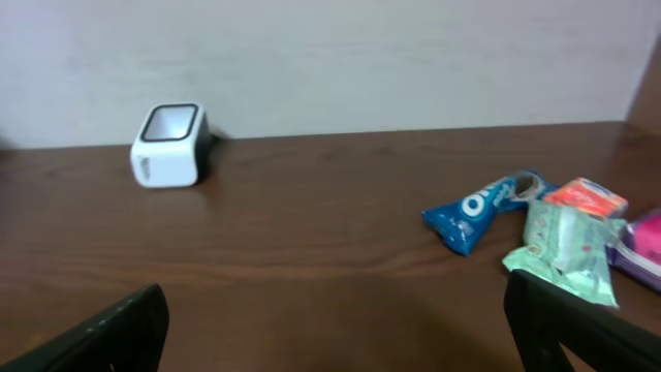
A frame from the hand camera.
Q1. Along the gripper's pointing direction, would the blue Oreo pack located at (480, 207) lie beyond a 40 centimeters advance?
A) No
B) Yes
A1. A)

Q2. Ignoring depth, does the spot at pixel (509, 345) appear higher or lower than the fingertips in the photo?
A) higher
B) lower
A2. B)

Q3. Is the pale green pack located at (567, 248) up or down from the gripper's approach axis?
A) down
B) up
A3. A)

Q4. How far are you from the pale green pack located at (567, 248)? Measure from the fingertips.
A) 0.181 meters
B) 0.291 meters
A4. B)

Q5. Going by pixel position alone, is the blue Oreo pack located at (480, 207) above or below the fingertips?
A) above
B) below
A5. A)

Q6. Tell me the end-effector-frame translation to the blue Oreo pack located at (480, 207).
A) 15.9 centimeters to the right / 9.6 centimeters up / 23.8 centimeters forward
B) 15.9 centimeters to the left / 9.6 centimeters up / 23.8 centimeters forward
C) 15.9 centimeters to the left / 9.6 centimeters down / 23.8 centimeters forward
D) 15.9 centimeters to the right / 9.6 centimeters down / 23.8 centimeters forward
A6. D)

